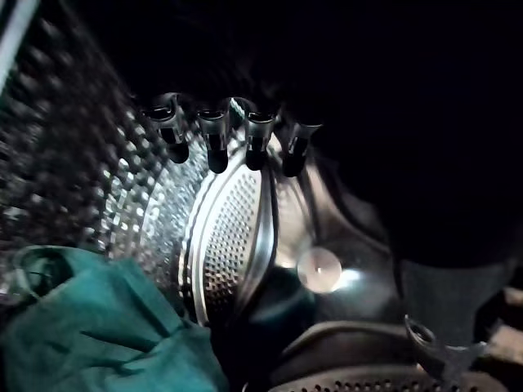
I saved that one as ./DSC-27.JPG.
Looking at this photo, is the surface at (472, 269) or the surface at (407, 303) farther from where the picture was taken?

surface at (407, 303)

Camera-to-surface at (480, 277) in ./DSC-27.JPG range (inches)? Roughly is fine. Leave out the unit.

3

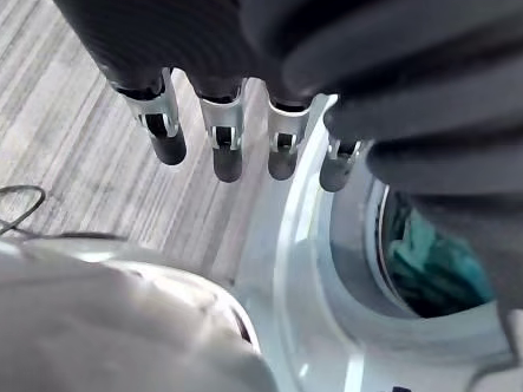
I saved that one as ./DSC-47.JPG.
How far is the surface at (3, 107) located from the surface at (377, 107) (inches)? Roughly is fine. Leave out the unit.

26

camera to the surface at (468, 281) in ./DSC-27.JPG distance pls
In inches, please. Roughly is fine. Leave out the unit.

3

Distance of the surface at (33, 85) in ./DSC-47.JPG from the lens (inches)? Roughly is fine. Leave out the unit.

24

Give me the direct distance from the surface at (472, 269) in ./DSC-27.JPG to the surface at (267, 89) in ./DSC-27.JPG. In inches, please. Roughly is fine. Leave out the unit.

4

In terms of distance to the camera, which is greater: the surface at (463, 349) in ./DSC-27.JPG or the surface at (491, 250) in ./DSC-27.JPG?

surface at (463, 349) in ./DSC-27.JPG

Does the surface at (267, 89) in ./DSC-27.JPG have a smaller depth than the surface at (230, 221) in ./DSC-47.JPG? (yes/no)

yes

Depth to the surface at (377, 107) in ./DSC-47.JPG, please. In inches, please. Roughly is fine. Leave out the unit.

3

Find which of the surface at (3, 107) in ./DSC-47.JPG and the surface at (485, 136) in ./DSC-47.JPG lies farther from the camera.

surface at (3, 107) in ./DSC-47.JPG

